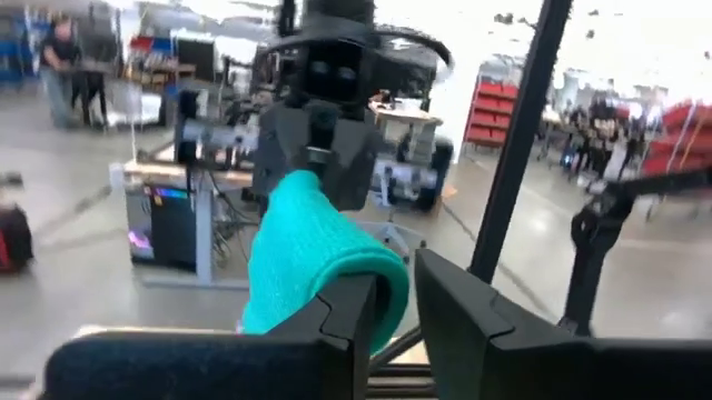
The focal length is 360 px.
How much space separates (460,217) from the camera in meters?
3.995

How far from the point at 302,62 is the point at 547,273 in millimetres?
3424

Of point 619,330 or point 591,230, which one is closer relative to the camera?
point 591,230

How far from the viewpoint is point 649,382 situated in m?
0.035

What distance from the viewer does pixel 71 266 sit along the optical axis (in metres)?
2.247

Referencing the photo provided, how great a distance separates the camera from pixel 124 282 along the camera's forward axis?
7.165ft

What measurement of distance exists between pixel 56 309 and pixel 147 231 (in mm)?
624

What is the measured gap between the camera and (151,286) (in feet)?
7.225

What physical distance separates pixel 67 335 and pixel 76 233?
1153 mm

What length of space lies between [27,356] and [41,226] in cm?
142.7

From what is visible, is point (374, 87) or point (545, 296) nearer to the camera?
point (374, 87)

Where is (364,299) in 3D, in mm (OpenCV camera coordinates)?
(1, 20, 73)

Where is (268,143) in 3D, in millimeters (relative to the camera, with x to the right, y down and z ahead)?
(-55, -36, 220)

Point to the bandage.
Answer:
(317, 261)

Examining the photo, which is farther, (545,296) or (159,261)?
(545,296)

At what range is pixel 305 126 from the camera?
213 millimetres

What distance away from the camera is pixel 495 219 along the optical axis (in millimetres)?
598

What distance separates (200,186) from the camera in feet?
6.789
